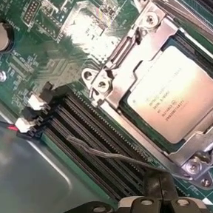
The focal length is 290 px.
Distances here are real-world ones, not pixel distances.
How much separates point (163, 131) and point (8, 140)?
10.3 cm

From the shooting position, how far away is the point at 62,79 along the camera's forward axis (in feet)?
0.62

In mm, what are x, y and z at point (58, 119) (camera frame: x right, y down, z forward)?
(-31, 8, 195)

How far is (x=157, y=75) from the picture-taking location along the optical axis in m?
0.15

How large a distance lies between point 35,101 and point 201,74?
0.10 m

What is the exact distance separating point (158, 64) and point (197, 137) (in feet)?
0.14

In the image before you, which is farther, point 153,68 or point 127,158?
point 127,158

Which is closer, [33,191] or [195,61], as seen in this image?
[195,61]

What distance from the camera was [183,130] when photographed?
15.4cm

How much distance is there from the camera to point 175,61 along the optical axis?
0.482ft

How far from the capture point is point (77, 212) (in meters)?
0.10

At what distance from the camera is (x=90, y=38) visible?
0.17 metres

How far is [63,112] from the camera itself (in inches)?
7.53

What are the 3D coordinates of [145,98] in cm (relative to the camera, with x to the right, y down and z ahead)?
(2.1, -0.4, 15.9)

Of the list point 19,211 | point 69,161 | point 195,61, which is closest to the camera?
point 195,61

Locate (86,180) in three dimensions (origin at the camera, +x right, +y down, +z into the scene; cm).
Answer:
(-1.3, 5.0, 20.0)

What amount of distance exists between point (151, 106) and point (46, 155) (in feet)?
0.28

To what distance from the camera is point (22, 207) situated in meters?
0.17

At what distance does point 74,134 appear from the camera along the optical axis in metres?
0.19

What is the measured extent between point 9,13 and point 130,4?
85 mm

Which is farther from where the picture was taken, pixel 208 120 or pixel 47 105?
pixel 47 105

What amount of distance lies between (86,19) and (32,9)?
0.127ft

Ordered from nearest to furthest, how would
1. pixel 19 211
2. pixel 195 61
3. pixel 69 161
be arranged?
pixel 195 61 → pixel 19 211 → pixel 69 161
